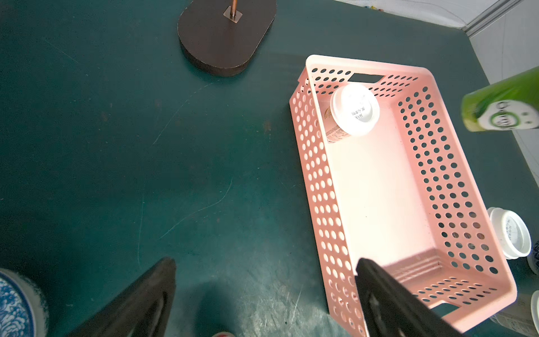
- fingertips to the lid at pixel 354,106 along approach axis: 21 centimeters
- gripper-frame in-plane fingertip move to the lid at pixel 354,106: right 12 centimeters, up 4 centimeters
